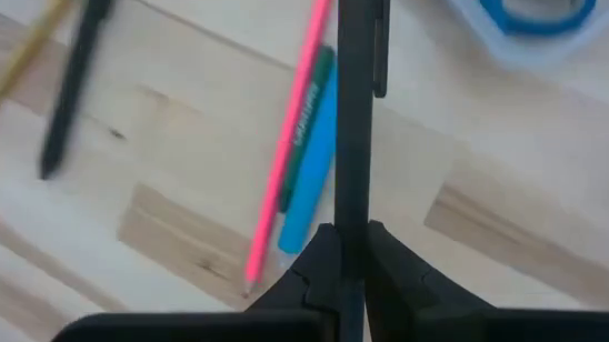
The distance between the lens and the black pen at (352, 107) is 9.2 centimetres.
The distance between the lens and the blue marker at (310, 180) is 18.0 centimetres.
The distance between the lens and the pink pencil at (287, 141) is 18.7 centimetres.
The distance between the lens and the spot at (92, 77) is 21.6 centimetres.
The distance between the lens and the spot at (588, 209) is 16.3 centimetres.
The distance between the lens and the spot at (188, 78) is 20.3 centimetres.
The range from the camera to the spot at (565, 126) is 16.5 centimetres.
